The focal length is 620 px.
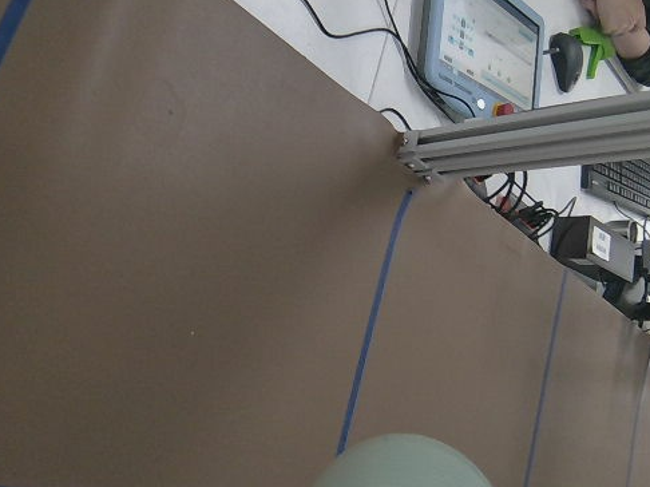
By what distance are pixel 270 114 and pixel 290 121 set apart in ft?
0.074

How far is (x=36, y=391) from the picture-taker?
0.405 metres

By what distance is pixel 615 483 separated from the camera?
1.078 m

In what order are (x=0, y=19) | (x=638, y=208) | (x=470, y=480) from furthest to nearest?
(x=638, y=208) > (x=0, y=19) > (x=470, y=480)

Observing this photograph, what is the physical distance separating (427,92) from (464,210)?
199mm

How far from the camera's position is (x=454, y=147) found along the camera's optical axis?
23.90 inches

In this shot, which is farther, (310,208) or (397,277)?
(397,277)

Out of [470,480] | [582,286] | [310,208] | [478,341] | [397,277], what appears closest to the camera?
[470,480]

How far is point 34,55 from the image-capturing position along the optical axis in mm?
407

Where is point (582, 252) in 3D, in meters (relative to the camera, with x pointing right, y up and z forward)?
(0.456, -0.015, 1.085)

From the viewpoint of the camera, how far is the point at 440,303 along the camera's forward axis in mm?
710

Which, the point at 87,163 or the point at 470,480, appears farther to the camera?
the point at 87,163

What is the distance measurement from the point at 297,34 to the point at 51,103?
1.142 ft

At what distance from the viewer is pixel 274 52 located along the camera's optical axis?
1.780 feet

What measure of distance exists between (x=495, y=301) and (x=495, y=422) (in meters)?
0.157

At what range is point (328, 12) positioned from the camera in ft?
2.393

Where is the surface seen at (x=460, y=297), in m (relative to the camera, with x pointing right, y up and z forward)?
(0.163, -0.065, 0.737)

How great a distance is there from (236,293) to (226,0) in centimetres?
23.8

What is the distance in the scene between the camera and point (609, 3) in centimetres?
121.9

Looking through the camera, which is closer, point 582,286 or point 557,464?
point 557,464

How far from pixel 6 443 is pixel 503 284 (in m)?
0.603

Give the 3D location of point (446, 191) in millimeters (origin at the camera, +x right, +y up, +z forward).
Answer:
(140, 60, 717)

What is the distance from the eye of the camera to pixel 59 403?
1.361 ft
